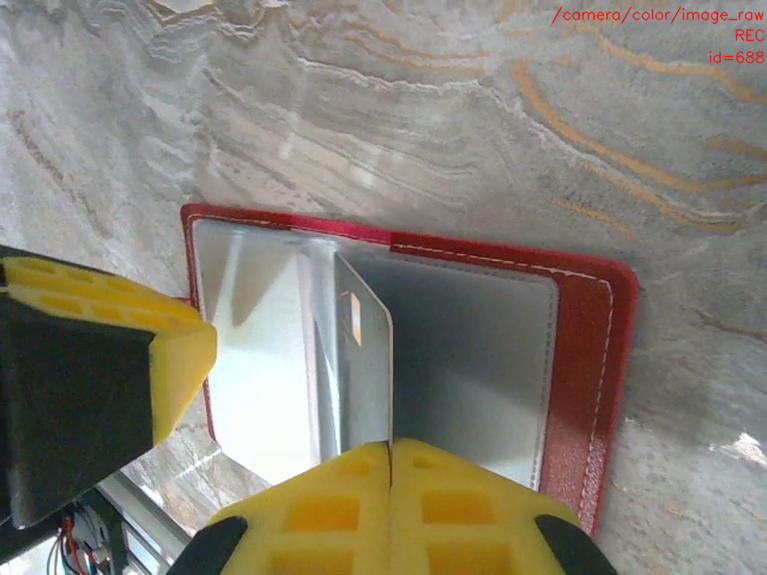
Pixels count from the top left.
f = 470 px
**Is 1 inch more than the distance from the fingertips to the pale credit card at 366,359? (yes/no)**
No

